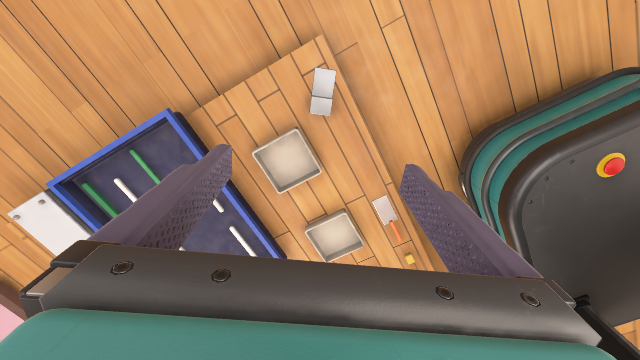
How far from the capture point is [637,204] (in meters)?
0.536

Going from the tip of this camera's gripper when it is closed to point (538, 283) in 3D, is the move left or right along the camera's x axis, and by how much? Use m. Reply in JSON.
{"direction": "right", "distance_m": 0.065}

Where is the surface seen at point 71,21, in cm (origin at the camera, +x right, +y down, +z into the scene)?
(-56.4, -36.0, 62.4)

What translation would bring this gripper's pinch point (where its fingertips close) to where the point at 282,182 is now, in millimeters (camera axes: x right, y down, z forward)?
(-98, 15, 519)

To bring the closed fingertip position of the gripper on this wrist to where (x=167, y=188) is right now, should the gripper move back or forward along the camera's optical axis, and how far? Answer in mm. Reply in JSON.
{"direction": "back", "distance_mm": 80}

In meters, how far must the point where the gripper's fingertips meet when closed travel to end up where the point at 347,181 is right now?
0.532

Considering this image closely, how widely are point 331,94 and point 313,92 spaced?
4.2 cm

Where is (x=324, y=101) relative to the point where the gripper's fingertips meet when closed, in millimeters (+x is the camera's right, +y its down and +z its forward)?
(11, -170, 416)

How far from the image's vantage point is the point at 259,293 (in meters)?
0.066

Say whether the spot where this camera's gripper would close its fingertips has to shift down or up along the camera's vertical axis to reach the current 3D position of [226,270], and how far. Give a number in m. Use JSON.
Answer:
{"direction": "down", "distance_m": 0.031}

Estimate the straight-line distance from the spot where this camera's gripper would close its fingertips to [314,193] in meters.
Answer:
0.541

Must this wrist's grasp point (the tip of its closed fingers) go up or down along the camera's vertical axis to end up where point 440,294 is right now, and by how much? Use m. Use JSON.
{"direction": "down", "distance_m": 0.038}

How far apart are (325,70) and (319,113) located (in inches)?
3.75

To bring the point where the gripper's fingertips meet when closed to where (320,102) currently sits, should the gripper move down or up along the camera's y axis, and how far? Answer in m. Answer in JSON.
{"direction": "up", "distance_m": 0.168}

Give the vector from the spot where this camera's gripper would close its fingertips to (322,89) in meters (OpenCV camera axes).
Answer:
(0.007, -0.201, 0.427)

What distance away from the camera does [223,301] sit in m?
0.062

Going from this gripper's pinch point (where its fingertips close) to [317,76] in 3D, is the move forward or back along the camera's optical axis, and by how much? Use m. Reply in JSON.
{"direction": "forward", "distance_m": 0.415}

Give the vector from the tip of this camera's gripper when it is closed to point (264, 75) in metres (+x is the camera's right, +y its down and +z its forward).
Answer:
(-0.125, -0.229, 0.415)

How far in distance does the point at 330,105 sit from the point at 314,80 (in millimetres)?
68

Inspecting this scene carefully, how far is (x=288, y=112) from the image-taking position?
658 mm
